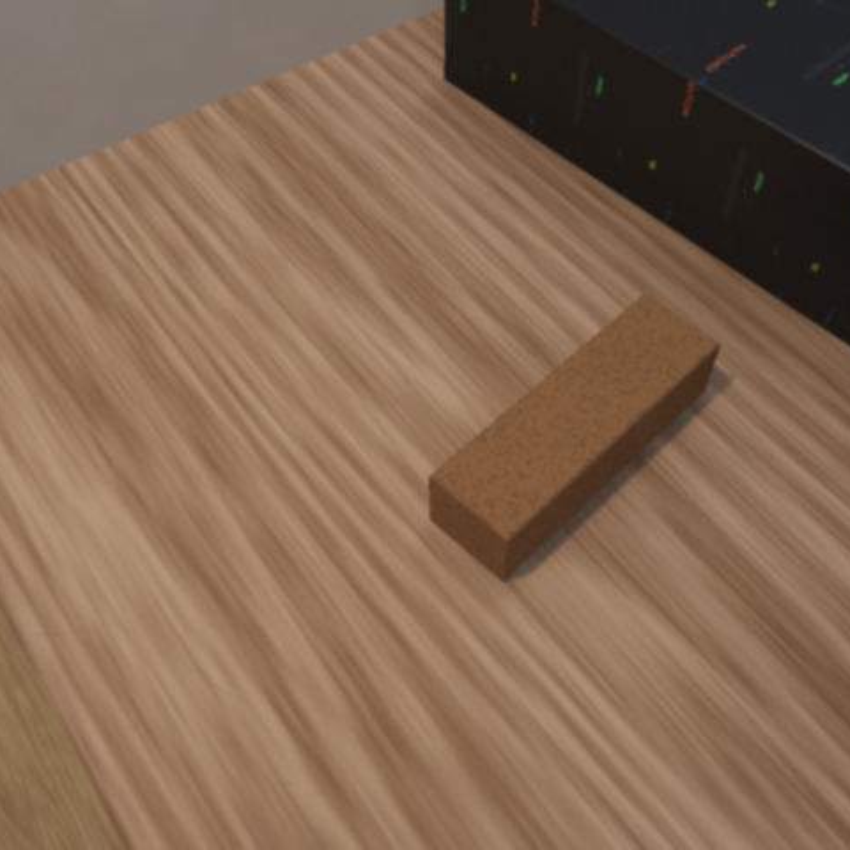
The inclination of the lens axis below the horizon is 54°.
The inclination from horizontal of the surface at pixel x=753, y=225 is 90°.
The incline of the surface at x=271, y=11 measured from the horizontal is 90°.
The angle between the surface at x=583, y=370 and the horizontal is 0°.
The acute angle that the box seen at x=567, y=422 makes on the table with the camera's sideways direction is 45°.
